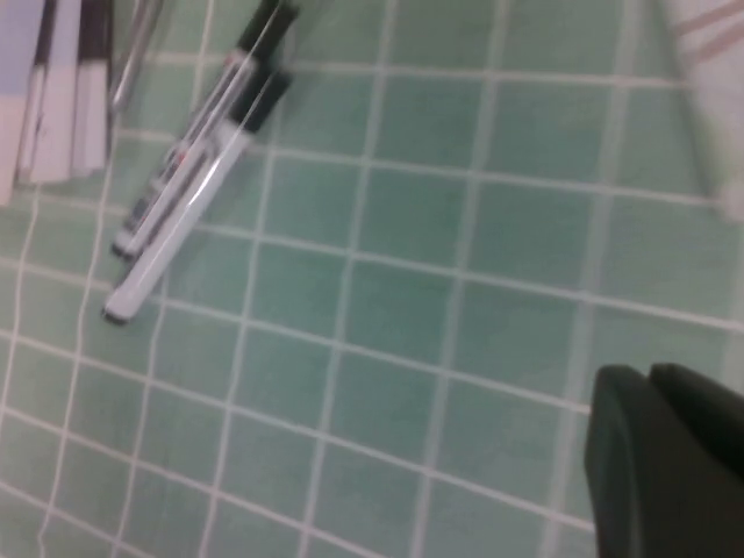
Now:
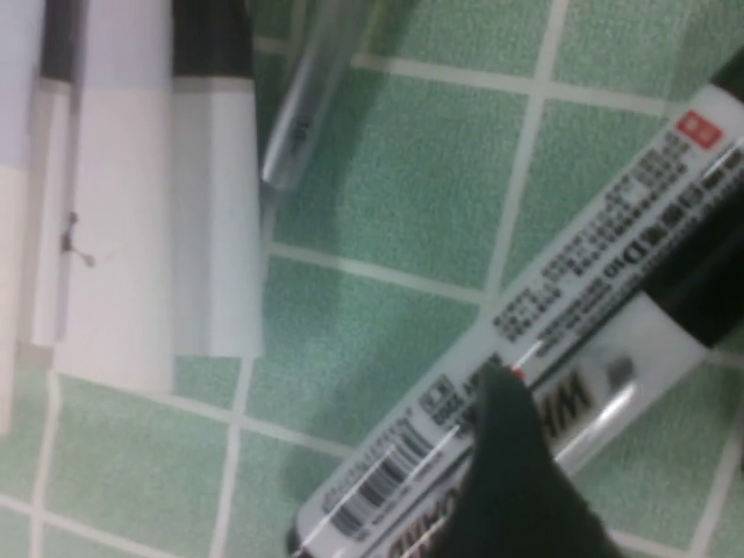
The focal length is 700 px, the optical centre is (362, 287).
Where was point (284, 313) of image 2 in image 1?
[121, 158]
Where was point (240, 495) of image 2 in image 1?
[100, 246]
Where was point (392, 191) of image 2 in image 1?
[160, 101]
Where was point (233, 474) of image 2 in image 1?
[98, 236]
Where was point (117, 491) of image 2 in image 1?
[53, 253]
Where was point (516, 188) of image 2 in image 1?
[199, 94]
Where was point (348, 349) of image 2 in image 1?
[142, 169]
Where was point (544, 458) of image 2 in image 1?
on the gripper
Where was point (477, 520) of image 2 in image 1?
on the gripper
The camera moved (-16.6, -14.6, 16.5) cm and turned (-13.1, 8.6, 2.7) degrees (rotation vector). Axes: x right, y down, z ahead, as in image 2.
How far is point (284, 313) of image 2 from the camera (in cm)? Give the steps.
In image 1: (121, 158)
Lens distortion: small
With the camera's turn undone = (121, 158) rotated by (13.1, -8.6, -2.7) degrees = (-39, -18)
Shift in y = -18 - 313 = -331 px
Pixels from centre = -18 - 287 = -305 px
Depth = (focal length · move down - pixels from centre · move ahead) / shift = (700 · (-14.6) - (-305) · 16.5) / (-331) = (-10220 - (-5032.5)) / (-331) = -5187.5 / (-331) = 15.7 cm
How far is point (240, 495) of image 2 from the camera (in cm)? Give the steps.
In image 1: (100, 246)
Lens distortion: small
With the camera's turn undone = (100, 246) rotated by (13.1, -8.6, -2.7) degrees = (-48, 87)
Shift in y = 87 - 495 = -408 px
Pixels from centre = 87 - 287 = -200 px
Depth = (focal length · move down - pixels from centre · move ahead) / shift = (700 · (-14.6) - (-200) · 16.5) / (-408) = (-10220 - (-3300)) / (-408) = -6920 / (-408) = 17.0 cm
